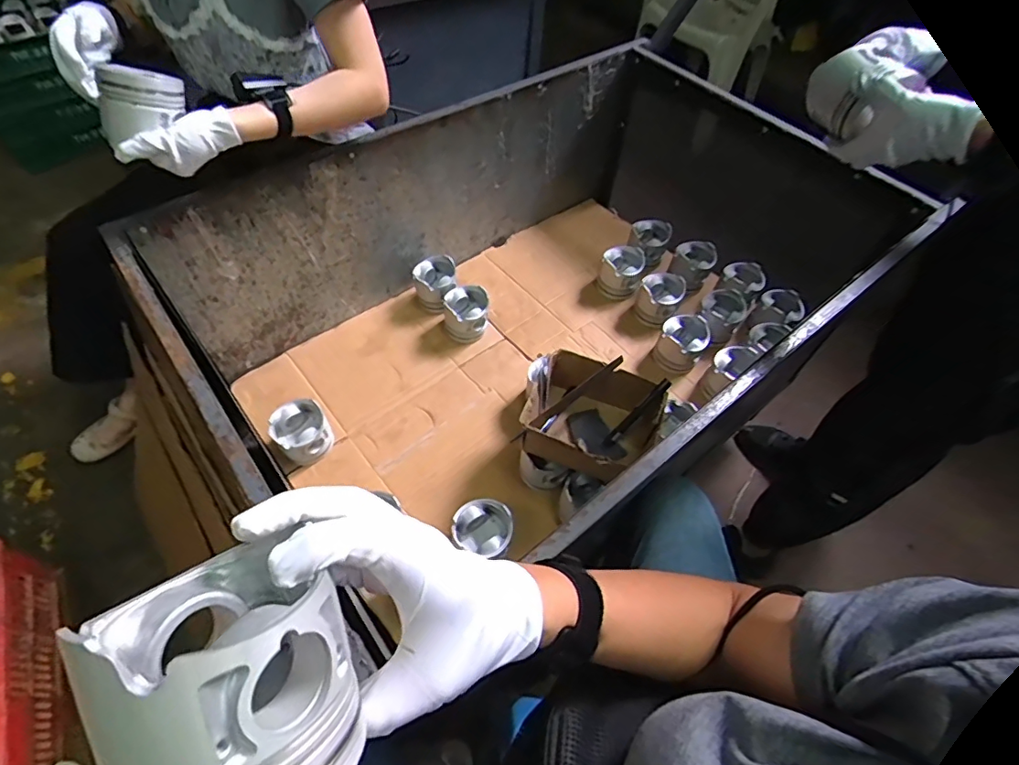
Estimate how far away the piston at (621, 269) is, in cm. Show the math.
Opposite edges: (619, 245), (619, 299)
Physical span ≈ 12.4 cm
Span in pixels = 299 - 245 = 54 px
Focal length ≈ 520 px
Depth = focal length · physical span / span in pixels = 520 · 12.4 / 54 = 119.4 cm
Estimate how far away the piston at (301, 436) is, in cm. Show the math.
Opposite edges: (283, 404), (319, 459)
Physical span ≈ 11.7 cm
Span in pixels = √((319 - 283)² + (459 - 404)²) = 66 px
Depth = focal length · physical span / span in pixels = 520 · 11.7 / 66 = 92.2 cm
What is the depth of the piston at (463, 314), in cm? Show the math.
Opposite edges: (466, 285), (466, 343)
Physical span ≈ 12.4 cm
Span in pixels = 343 - 285 = 58 px
Depth = focal length · physical span / span in pixels = 520 · 12.4 / 58 = 111.2 cm
